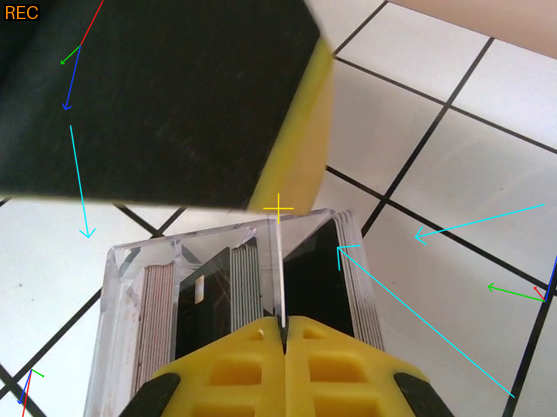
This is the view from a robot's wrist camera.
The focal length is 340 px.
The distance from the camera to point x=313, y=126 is 66 mm.
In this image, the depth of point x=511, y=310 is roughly 179 mm.
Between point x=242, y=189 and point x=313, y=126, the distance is 20 mm.
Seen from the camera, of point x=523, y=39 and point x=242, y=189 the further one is point x=523, y=39.
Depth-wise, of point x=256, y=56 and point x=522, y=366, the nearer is point x=256, y=56.
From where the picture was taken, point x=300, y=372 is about 64 mm away.
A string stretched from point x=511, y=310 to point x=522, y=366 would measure 27 mm.
